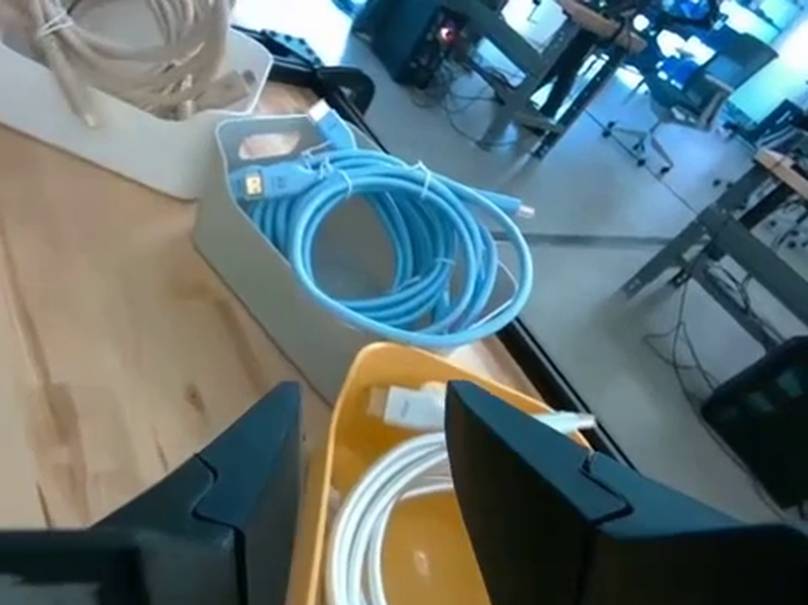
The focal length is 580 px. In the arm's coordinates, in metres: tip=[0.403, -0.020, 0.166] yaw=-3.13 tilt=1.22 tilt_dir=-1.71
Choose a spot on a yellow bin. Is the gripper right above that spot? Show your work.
Yellow bin: pixel (359, 403)
Spot straight below the gripper: below the picture
Error right in the picture ~ 0.058 m
Error up in the picture ~ 0.118 m
Picture right, in the arm's axes = (cos(yaw), sin(yaw)) = (cos(-3.13), sin(-3.13)) = (-1.000, -0.012)
Picture up, in the arm's axes = (-sin(yaw), cos(yaw)) = (0.012, -1.000)
Move = error right * picture right + error up * picture up = 0.058 * (-1.000, -0.012) + 0.118 * (0.012, -1.000) = (-0.057, -0.119) m
Target = tip + move = (0.403, -0.020) + (-0.057, -0.119) = (0.346, -0.139) m
Length of the move = sqrt((-0.057)**2 + (-0.119)**2) = 0.132 m
Lined up (within 0.02 m)? 0.132 >= 0.02, so no
